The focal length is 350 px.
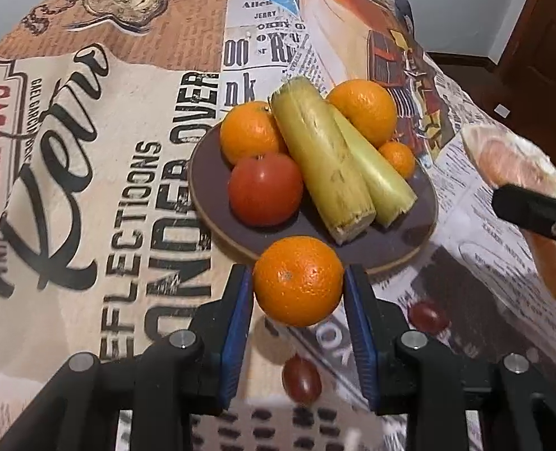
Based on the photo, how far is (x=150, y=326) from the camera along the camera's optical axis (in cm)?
19.0

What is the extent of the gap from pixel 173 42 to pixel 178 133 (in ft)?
0.54

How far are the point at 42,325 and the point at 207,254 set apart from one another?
4.86 inches

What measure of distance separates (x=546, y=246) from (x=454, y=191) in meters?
0.17

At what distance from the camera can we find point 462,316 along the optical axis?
21.8 cm

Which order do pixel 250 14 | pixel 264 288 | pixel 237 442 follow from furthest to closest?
1. pixel 250 14
2. pixel 237 442
3. pixel 264 288

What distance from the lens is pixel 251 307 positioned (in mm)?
111

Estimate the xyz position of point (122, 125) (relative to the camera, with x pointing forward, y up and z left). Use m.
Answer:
(0.290, 0.089, 0.148)

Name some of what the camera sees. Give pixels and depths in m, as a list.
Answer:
- dark round plate (404, 243): 0.229 m
- small mandarin (398, 158): 0.259 m
- red round fruit (264, 190): 0.212 m
- printed tablecloth (74, 173): 0.247 m

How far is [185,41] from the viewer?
14.90 inches

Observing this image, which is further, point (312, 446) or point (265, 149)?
point (265, 149)

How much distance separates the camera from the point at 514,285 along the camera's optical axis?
234 mm

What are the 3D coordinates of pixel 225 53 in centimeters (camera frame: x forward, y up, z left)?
(38.3, 20.9, 6.7)

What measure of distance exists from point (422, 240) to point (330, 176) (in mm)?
80

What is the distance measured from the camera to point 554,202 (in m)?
0.12

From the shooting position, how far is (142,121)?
0.979ft

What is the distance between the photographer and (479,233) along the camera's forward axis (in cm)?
26.3

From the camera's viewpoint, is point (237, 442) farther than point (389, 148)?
No
